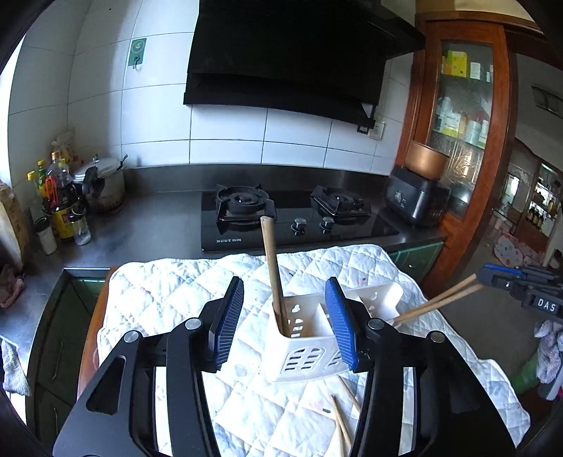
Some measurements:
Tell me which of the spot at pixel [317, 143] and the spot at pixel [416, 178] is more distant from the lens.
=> the spot at pixel [317, 143]
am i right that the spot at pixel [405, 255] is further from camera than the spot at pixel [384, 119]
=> no
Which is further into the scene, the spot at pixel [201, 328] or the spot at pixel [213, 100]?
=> the spot at pixel [213, 100]
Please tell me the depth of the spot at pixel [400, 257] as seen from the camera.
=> 78.3 centimeters
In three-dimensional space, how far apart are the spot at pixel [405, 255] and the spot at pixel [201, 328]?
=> 90.1 centimeters
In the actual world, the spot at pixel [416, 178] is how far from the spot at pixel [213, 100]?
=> 91.9 centimeters
